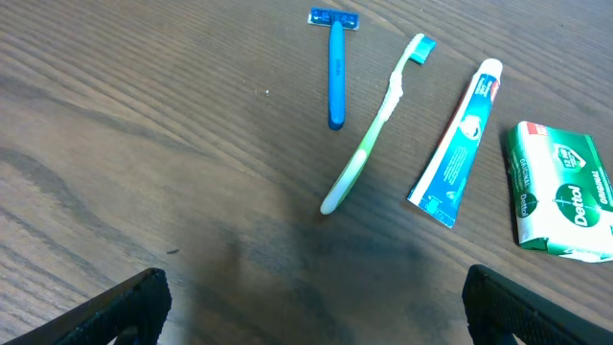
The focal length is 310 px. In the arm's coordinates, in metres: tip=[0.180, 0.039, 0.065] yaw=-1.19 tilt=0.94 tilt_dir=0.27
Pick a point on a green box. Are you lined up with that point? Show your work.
Green box: pixel (560, 183)
Going straight down, the gripper lands at: (283, 303)
Offset right in the image ≈ 0.164 m
Offset up in the image ≈ 0.069 m
Image right, in the arm's axes = (cos(yaw), sin(yaw)) = (cos(-1.19), sin(-1.19)) = (0.372, -0.928)
Image up, in the arm's axes = (-sin(yaw), cos(yaw)) = (0.928, 0.372)
Move = offset right * image right + offset up * image up = 0.164 * (0.372, -0.928) + 0.069 * (0.928, 0.372) = (0.125, -0.127) m
New position = tip + move = (0.180, 0.039) + (0.125, -0.127) = (0.305, -0.088) m
Distance to move = sqrt(0.125^2 + (-0.127)^2) = 0.178 m
Lined up (within 0.02 m)? 0.178 >= 0.02, so no
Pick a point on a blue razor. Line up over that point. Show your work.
Blue razor: pixel (332, 18)
Going straight down, the gripper lands at: (283, 303)
Offset right in the image ≈ 0.030 m
Offset up in the image ≈ 0.217 m
Image right, in the arm's axes = (cos(yaw), sin(yaw)) = (cos(-1.19), sin(-1.19)) = (0.372, -0.928)
Image up, in the arm's axes = (-sin(yaw), cos(yaw)) = (0.928, 0.372)
Move = offset right * image right + offset up * image up = 0.030 * (0.372, -0.928) + 0.217 * (0.928, 0.372) = (0.213, 0.053) m
New position = tip + move = (0.180, 0.039) + (0.213, 0.053) = (0.393, 0.092) m
Distance to move = sqrt(0.213^2 + 0.053^2) = 0.219 m
Lined up before the move (within 0.02 m)? 0.219 >= 0.02, so no
